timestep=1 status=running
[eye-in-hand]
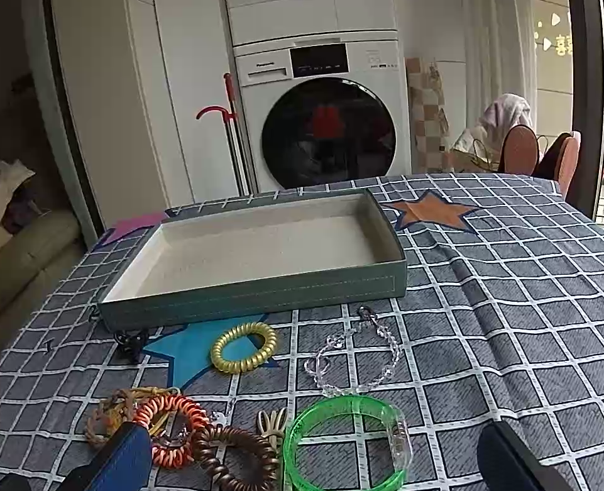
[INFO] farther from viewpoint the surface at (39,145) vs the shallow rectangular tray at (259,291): surface at (39,145)
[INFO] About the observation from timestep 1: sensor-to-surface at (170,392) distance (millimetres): 252
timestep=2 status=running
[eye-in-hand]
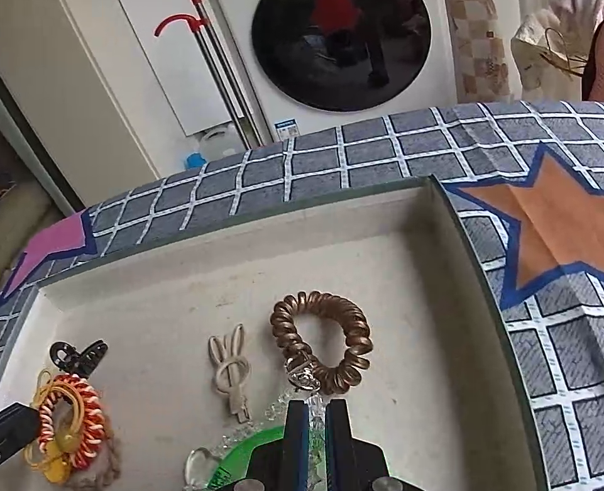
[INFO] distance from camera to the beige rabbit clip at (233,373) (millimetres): 172
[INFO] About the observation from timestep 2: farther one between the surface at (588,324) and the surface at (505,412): surface at (588,324)
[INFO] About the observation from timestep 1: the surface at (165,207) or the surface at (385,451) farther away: surface at (165,207)
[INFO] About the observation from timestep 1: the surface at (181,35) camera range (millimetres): 1242
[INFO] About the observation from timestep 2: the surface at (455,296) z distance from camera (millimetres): 167
